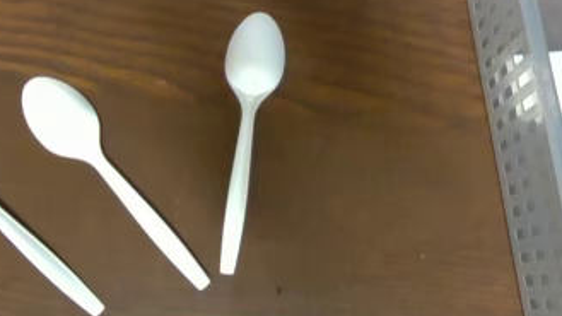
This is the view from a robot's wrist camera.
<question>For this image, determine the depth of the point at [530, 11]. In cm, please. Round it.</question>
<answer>Around 28 centimetres.</answer>
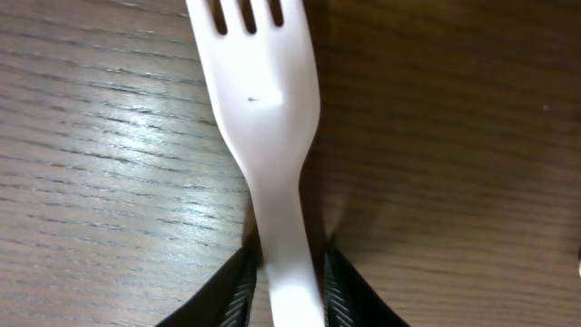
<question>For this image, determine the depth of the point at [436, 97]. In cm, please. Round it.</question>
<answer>Around 7 centimetres.</answer>
